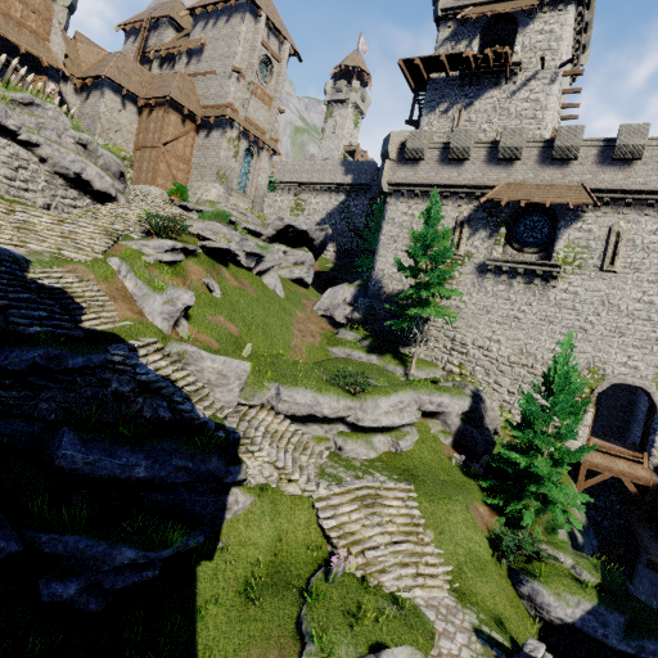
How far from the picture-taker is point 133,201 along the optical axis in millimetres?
25553

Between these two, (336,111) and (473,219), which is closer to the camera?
(473,219)

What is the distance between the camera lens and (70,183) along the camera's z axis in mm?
21488

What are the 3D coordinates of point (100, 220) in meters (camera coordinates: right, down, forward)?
(-11.56, -5.51, 21.21)

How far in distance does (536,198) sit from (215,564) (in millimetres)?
23741

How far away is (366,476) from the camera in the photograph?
1585 centimetres

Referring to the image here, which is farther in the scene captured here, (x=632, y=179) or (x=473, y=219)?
(x=473, y=219)

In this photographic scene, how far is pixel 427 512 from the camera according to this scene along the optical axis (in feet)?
48.4

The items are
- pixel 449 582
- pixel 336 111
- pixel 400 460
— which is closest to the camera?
pixel 449 582

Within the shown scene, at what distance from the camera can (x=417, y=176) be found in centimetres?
2758

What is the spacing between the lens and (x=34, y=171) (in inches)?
776

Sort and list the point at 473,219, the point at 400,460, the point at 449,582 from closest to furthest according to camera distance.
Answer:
the point at 449,582 → the point at 400,460 → the point at 473,219

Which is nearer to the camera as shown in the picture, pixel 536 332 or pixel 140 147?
pixel 536 332

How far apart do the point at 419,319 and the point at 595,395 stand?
411 inches

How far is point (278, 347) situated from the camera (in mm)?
21977

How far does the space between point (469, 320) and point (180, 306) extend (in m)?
17.5

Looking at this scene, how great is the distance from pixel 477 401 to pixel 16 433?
742 inches

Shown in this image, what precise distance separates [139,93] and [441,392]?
31.2 meters

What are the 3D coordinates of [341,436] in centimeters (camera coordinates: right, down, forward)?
(54, 466, 1784)

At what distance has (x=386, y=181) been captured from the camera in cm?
2856

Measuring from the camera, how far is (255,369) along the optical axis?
1844 centimetres

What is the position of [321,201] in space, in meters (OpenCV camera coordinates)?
(-0.77, -14.59, 47.03)

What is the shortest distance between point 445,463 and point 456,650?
8.44 metres
